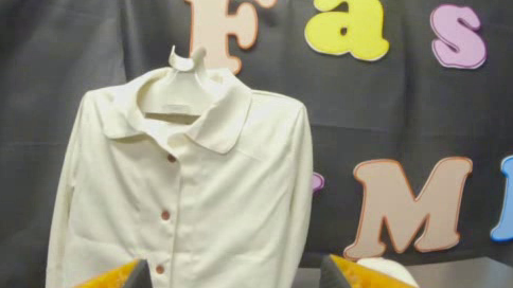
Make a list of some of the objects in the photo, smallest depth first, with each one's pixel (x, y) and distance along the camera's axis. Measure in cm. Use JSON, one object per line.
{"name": "white clothes hanger", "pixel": [188, 88], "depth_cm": 56.2}
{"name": "colorful decorative letter", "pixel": [428, 219], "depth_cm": 78.9}
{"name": "colorful decorative letter", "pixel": [458, 45], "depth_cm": 84.7}

